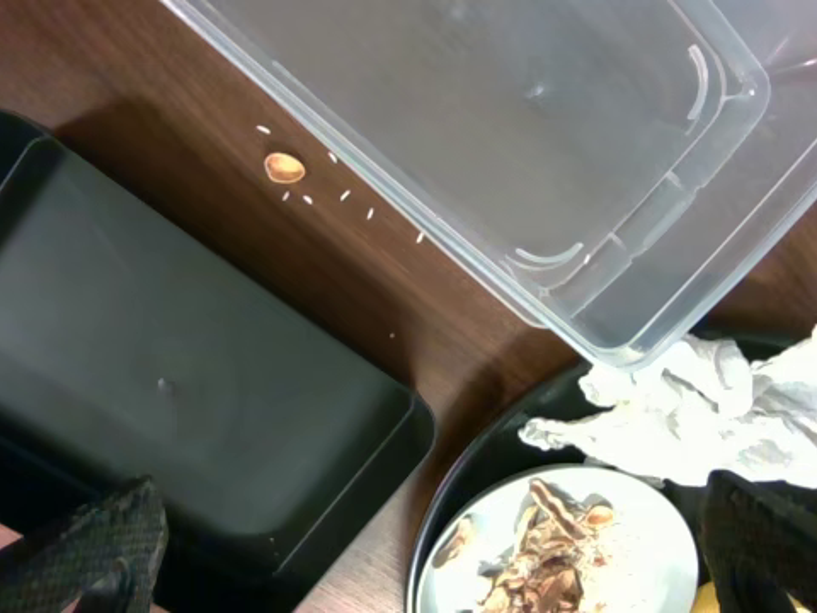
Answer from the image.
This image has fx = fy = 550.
In a horizontally flipped, selfie-style version of this photo, is the white tissue on the left or right?
[a] left [b] right
-> [a] left
If someone wants the gripper to back off from the white tissue, which way, left or right, should they move it in the camera's view?
[a] left [b] right
-> [a] left
Would panning the wrist camera slightly right bring the plate located at (657, 572) nearer the image centre?
[a] yes [b] no
-> [a] yes
